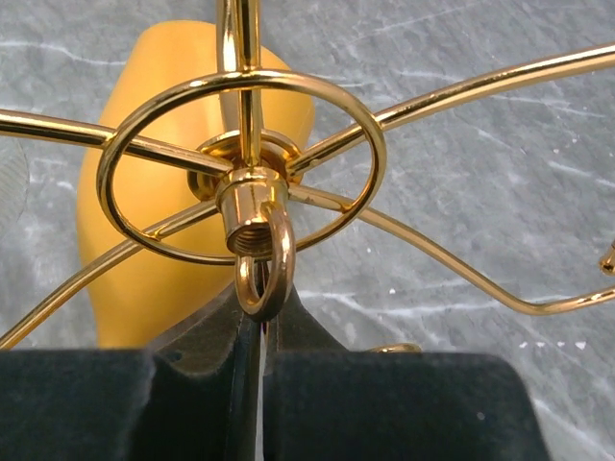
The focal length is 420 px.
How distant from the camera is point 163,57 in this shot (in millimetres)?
137

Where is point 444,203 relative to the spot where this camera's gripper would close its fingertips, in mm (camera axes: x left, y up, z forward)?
(-87, 33, 79)

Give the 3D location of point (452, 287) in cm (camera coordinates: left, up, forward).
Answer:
(-7.1, -2.8, 21.1)

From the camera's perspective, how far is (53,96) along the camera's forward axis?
21.8cm

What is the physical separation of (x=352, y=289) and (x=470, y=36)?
0.628 ft

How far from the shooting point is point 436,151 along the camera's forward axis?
239mm

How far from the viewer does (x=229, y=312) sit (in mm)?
102

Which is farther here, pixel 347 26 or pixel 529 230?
pixel 347 26

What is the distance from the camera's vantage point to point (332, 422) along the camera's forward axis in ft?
0.099

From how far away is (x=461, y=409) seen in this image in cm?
3.1

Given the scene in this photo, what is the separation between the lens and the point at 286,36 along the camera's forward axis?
0.255 m

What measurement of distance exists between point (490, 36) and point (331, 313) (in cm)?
21.5

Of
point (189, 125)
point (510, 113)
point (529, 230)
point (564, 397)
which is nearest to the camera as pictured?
point (189, 125)

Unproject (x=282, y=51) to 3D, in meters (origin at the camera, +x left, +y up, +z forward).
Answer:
(0.016, 0.108, 0.250)

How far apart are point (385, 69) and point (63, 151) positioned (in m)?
0.189

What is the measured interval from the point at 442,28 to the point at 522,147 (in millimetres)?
95

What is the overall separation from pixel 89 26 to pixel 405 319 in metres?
0.243

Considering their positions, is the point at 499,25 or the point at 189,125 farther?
the point at 499,25

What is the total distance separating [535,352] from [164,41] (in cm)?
21.1

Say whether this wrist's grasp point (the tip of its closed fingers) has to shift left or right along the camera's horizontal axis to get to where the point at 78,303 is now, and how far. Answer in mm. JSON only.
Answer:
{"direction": "left", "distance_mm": 89}

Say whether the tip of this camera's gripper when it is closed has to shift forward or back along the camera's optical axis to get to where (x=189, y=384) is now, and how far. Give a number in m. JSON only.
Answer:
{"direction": "back", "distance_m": 0.107}

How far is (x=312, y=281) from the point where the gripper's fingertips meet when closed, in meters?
0.055

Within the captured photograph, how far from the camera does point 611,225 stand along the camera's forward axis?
0.237m

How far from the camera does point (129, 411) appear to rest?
1.20 inches

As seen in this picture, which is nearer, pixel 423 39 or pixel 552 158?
pixel 552 158

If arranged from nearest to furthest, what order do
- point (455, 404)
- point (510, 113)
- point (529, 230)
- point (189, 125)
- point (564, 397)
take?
point (455, 404) < point (189, 125) < point (564, 397) < point (529, 230) < point (510, 113)

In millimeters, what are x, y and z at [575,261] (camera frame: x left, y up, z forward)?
(-140, -16, 226)
